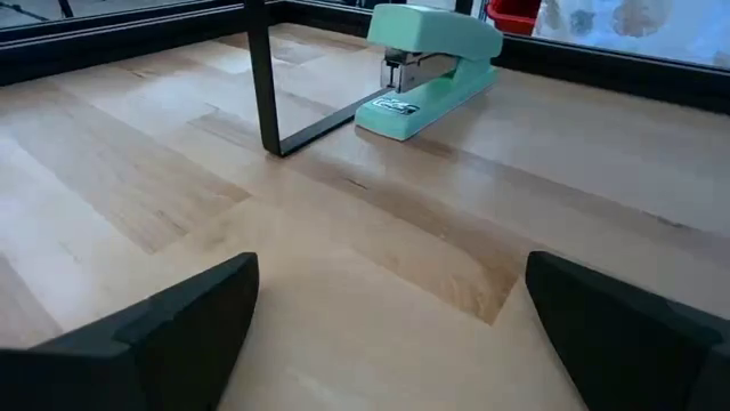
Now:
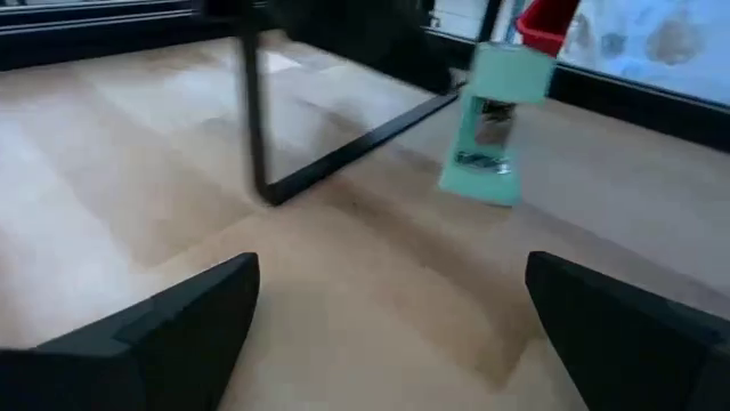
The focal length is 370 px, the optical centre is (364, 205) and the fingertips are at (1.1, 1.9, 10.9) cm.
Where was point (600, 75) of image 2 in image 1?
[570, 46]
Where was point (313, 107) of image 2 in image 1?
[295, 98]
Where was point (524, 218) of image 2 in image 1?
[506, 179]
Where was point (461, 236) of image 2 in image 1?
[449, 198]
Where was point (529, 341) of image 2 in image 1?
[514, 283]
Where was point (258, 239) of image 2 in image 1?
[257, 219]
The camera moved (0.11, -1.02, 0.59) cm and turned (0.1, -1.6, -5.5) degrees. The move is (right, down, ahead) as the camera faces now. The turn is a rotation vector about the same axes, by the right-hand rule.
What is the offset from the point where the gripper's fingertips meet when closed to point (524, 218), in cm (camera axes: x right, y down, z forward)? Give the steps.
Match in image 1: (506, 179)
Lens distortion: small
Without the rotation = (506, 179) rotated by (-0.1, 1.6, 5.5) degrees = (520, 194)
Disparity in y = 194 − 218 = -24 px
Pixels from centre = 194 − 205 = -11 px
Depth = (focal length × move down − pixels from centre × move ahead) / disparity = (370 × (-1.02) − (-11) × 0.59) / (-24) = (-377.4 − (-6.49)) / (-24) = -370.91 / (-24) = 15.5 cm
Right of the camera = (x − centre x) × depth / focal length = (524 − 364) × 15.5 / 370 = 6.7 cm
Down from the camera = (y − centre y) × depth / focal length = (218 − 205) × 15.5 / 370 = 0.5 cm
From the fingertips = (right, down, depth) − fingertips = (6.7, 0.5, 15.5) − (1.1, 1.9, 10.9) = (5.6, -1.4, 4.6) cm
Between the fingers? no
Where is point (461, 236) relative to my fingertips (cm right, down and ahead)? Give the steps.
Match in image 1: (449, 198)
Lens distortion: small
Without the rotation = (449, 198) rotated by (-0.1, 1.6, 5.5) degrees = (460, 207)
Disparity in y = 207 − 236 = -29 px
Pixels from centre = 207 − 205 = 2 px
Depth = (focal length × move down − pixels from centre × move ahead) / disparity = (370 × (-1.02) − 2 × 0.59) / (-29) = (-377.4 − 1.18) / (-29) = -378.58 / (-29) = 13.1 cm
Right of the camera = (x − centre x) × depth / focal length = (461 − 364) × 13.1 / 370 = 3.4 cm
Down from the camera = (y − centre y) × depth / focal length = (236 − 205) × 13.1 / 370 = 1.1 cm
From the fingertips = (right, down, depth) − fingertips = (3.4, 1.1, 13.1) − (1.1, 1.9, 10.9) = (2.3, -0.8, 2.2) cm
Between the fingers? no
